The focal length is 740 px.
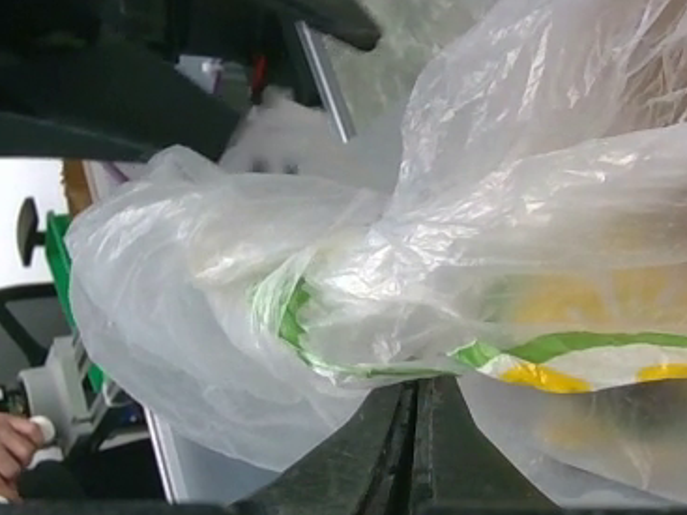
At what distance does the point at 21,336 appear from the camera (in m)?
2.032

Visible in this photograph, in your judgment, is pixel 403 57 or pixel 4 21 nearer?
pixel 4 21

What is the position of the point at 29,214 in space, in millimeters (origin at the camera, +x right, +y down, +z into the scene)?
(-772, -105, 1949)

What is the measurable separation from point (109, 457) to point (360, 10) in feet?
3.319

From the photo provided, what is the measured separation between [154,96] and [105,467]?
96.6 cm

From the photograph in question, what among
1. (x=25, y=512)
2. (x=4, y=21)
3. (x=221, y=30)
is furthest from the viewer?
(x=221, y=30)

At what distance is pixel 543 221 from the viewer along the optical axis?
0.169 m

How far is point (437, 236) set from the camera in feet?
0.543

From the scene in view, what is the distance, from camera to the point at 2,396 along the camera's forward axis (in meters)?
1.111

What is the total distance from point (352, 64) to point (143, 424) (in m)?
0.729

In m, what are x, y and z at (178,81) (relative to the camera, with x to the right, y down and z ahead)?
(-0.050, -0.055, 0.240)

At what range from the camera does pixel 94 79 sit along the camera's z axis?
0.220m

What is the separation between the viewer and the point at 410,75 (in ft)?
1.393

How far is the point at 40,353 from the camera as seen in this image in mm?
2034

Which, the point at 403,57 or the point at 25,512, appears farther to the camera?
the point at 403,57

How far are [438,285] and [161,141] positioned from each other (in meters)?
0.096

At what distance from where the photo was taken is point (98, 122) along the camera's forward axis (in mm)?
208

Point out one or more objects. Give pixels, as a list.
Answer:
- bag [395,242]
